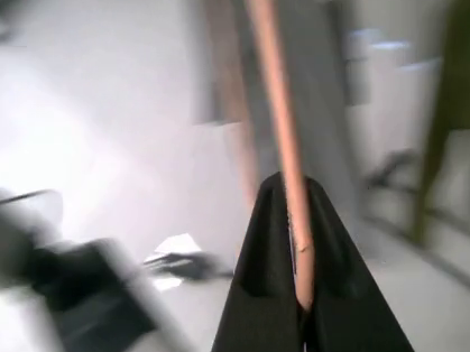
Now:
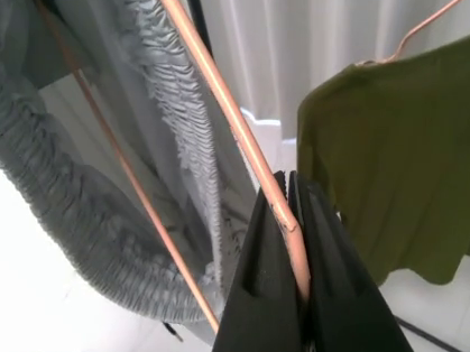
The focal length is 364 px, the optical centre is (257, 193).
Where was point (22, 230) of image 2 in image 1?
[160, 147]
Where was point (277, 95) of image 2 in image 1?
[407, 11]
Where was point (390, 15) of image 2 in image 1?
out of view
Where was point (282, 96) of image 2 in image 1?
[412, 12]
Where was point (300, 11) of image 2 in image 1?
out of view
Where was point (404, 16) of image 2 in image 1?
out of view
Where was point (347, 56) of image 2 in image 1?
out of view
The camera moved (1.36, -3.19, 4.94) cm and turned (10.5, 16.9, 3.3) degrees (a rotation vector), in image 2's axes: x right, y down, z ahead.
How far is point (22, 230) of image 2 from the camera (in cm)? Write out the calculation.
Same point in image 1: (160, 147)
Lens distortion: small
With the camera's turn undone = (160, 147) rotated by (-10.5, -16.9, -3.3) degrees = (31, 223)
Shift in x = 31 - 22 = 9 px, too small to triangulate
Depth by eye ≈ 150.2 cm
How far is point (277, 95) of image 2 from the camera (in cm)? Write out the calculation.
Same point in image 1: (407, 11)
Lens distortion: small
With the camera's turn undone = (407, 11) rotated by (-10.5, -16.9, -3.3) degrees = (279, 93)
Shift in x = 279 - 277 = 2 px, too small to triangulate
Depth by eye ≈ 150.9 cm
